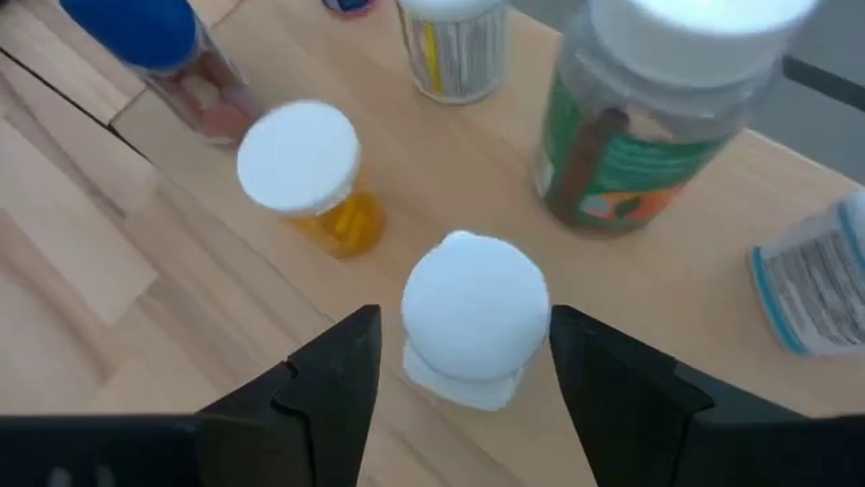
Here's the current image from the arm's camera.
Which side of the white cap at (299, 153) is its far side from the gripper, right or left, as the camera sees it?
left
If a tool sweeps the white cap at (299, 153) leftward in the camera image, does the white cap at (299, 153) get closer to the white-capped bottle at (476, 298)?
no
